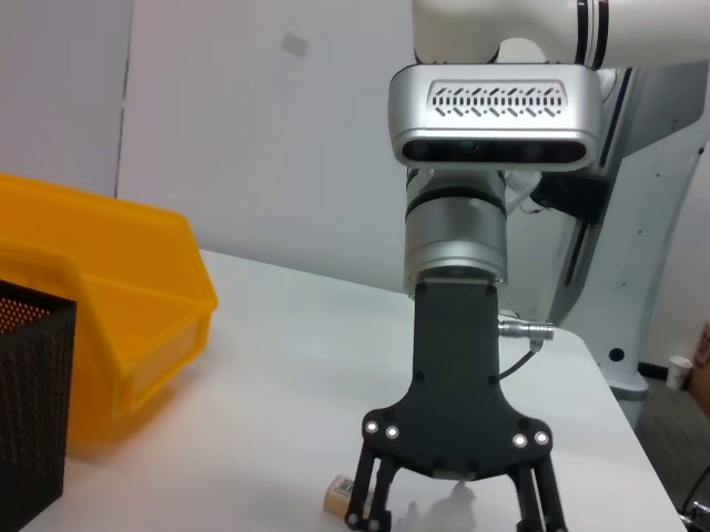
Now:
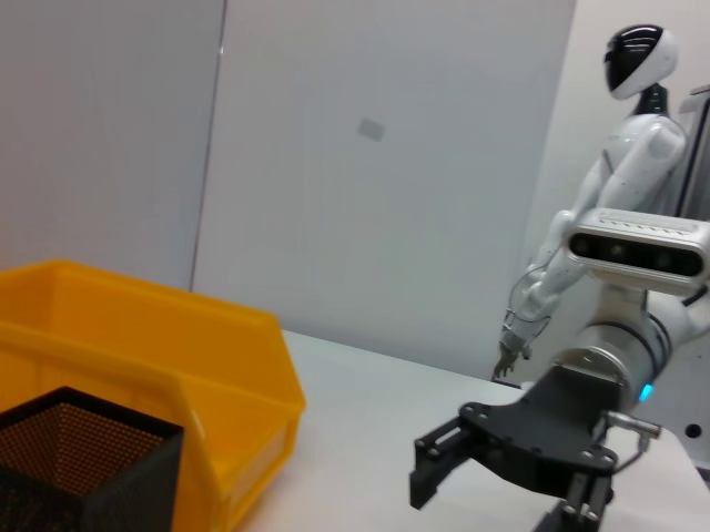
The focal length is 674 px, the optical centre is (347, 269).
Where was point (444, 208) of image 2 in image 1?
[366, 127]
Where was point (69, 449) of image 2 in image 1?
out of view
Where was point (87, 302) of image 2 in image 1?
out of view
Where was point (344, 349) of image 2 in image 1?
[268, 267]
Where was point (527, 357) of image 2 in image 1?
hidden
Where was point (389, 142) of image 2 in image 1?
[311, 58]
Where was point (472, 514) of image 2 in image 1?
[377, 404]
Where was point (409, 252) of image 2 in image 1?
[333, 171]
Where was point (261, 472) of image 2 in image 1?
[169, 362]
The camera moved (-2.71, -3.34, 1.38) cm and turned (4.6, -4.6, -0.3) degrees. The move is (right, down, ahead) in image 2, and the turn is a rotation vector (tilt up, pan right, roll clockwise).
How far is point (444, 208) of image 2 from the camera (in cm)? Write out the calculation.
Same point in image 1: (366, 127)
Lens distortion: small
With the camera's turn undone = (366, 127) rotated by (-4.6, 4.6, 0.3) degrees = (420, 182)
Parallax in y = 182 - 208 = -26 px
Pixels from centre = 182 - 269 = -87 px
Depth = (focal length * move down - pixels from centre * move ahead) / parallax = (674 * (-3.34) - (-87) * 1.38) / (-26) = (-2251.16 - (-120.06)) / (-26) = -2131.1 / (-26) = 82.0 cm
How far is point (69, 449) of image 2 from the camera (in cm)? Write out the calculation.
Same point in image 1: out of view, so can't triangulate
Depth by eye ≈ 34.7 cm
